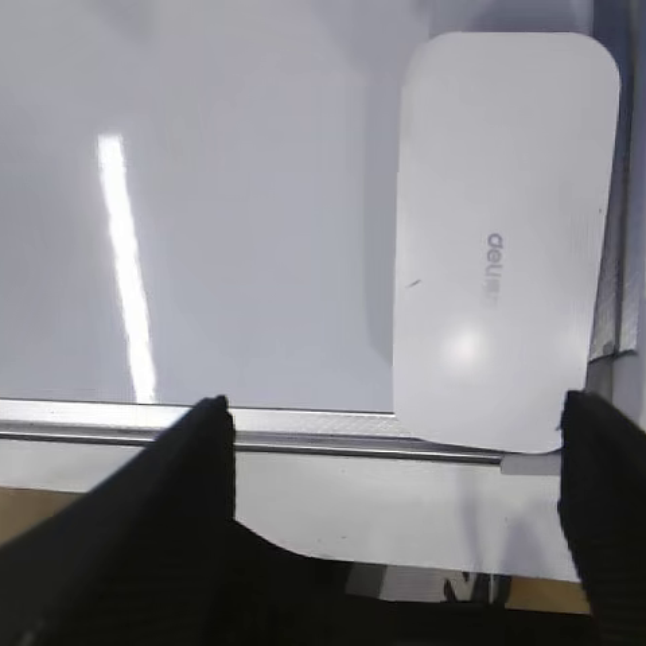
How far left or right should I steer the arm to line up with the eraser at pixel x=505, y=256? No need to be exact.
right 4 cm
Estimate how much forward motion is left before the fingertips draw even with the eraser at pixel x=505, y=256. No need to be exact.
9 cm
